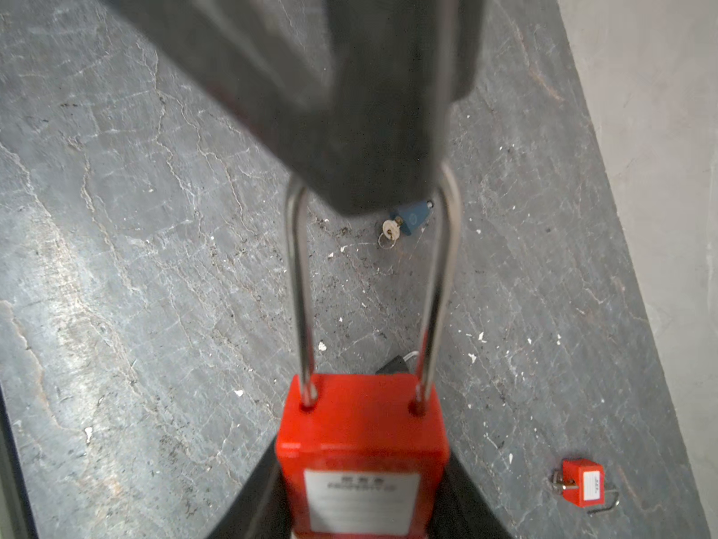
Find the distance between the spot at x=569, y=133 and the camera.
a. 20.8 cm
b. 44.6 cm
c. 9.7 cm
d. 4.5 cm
b
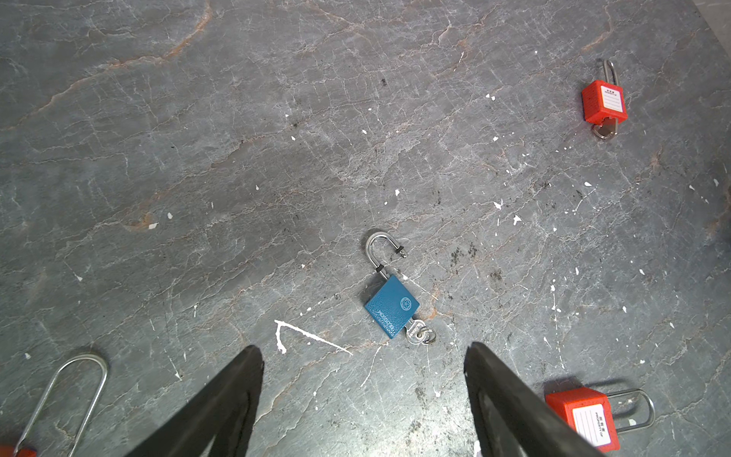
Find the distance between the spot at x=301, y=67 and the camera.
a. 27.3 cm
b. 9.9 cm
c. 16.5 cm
a
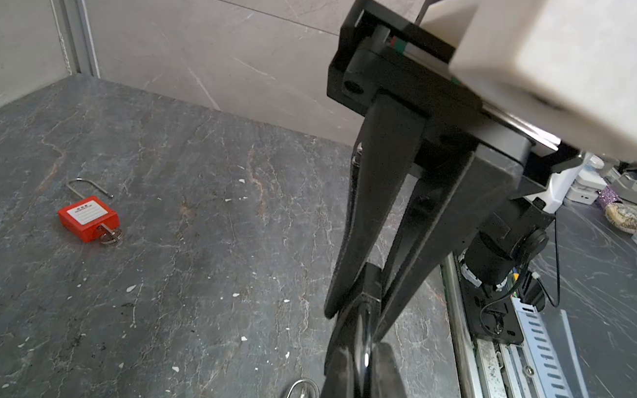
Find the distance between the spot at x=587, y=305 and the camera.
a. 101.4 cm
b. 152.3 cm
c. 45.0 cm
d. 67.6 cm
c
